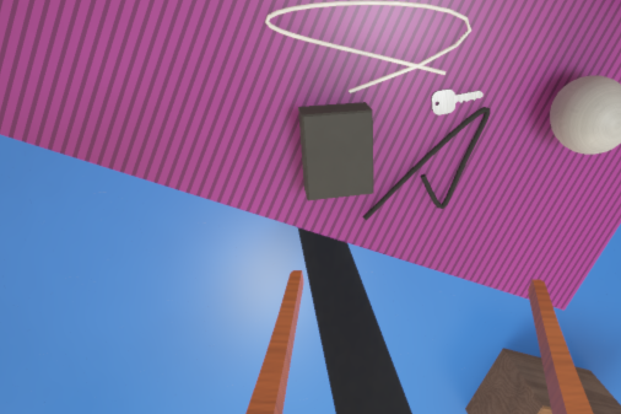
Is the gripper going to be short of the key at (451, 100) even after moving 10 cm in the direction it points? yep
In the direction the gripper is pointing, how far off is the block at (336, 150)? I'd say 20.8 cm.
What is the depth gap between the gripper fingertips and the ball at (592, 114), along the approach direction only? 24.1 cm more.
